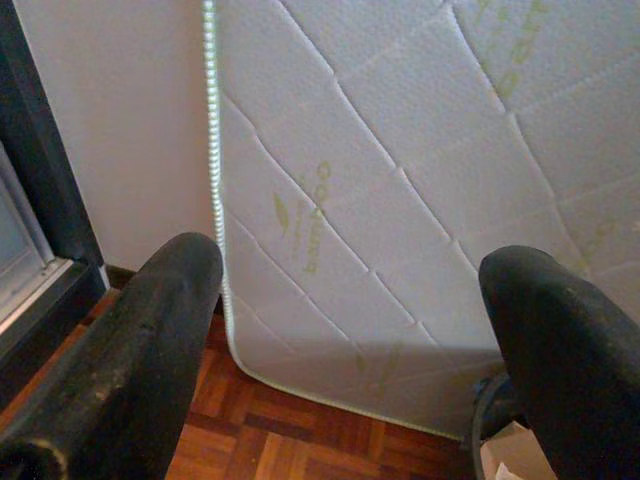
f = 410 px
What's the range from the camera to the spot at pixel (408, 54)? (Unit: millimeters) 328 millimeters
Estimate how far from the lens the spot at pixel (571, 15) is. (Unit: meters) 0.283 meters
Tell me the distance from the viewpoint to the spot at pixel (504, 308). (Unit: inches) 3.5 inches
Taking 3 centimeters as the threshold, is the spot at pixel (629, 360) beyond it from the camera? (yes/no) yes
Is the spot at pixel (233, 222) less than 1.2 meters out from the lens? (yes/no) yes
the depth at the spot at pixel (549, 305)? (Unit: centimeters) 7.3 centimeters
